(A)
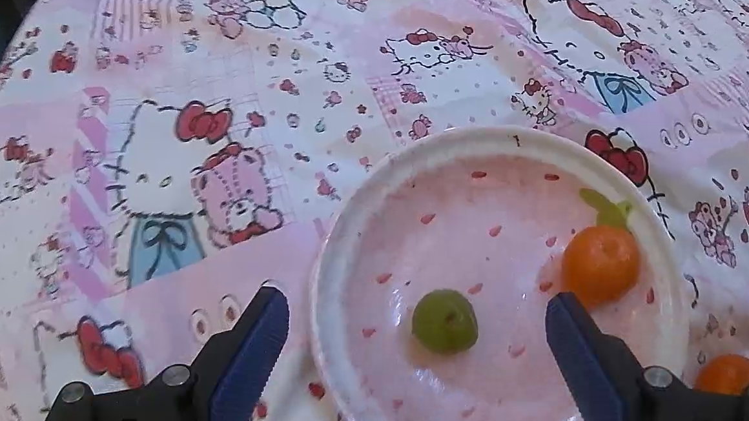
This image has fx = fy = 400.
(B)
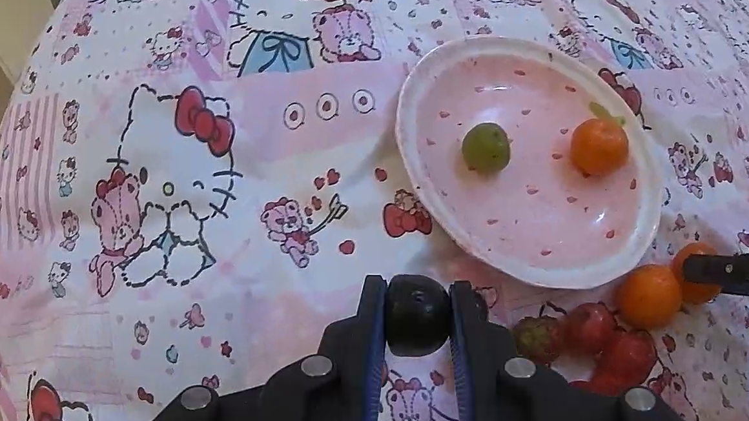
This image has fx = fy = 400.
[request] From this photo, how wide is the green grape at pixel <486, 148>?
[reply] Close to 3.1 centimeters.
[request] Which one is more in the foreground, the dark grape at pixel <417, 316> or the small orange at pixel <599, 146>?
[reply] The dark grape.
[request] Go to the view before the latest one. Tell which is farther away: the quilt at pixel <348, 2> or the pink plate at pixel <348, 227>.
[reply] The quilt is further away.
